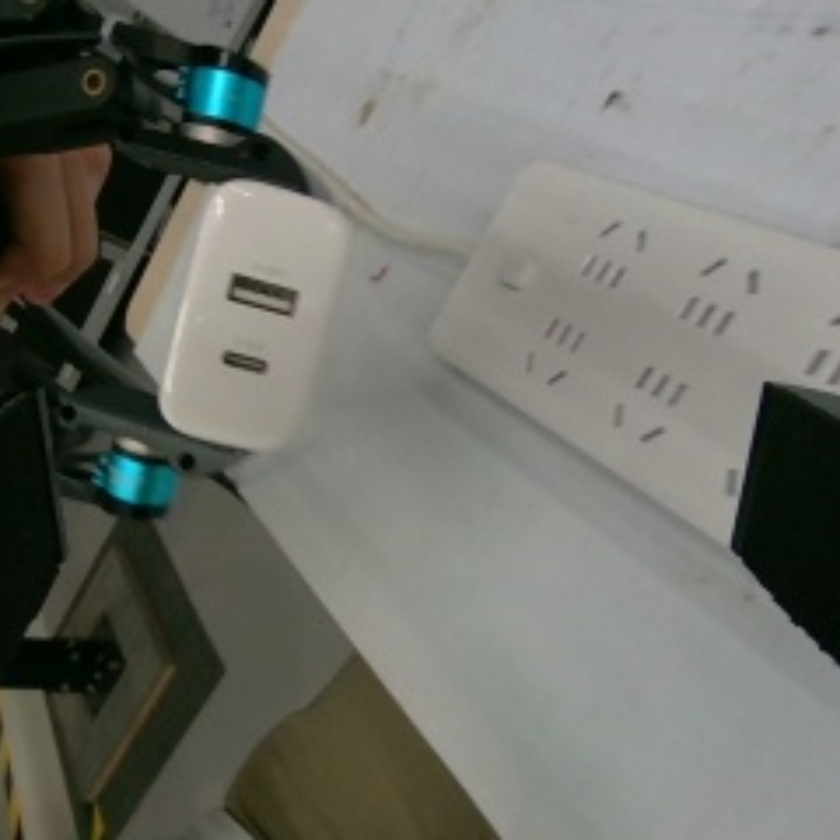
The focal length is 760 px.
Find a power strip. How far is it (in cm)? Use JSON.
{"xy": [635, 306], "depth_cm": 25.2}
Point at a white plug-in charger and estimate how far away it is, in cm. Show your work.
Location: (267, 246)
Edges: (217, 443), (283, 189)
Size in pixels = √((283 − 217)² + (443 − 189)²) = 262 px
Real size ≈ 5.0 cm
Distance from the camera = focal length × real size ÷ size in pixels = 760 × 5.0 ÷ 262 = 14.5 cm
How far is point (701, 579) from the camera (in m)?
0.24
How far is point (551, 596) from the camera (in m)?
0.28
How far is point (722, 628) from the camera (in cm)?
23.3
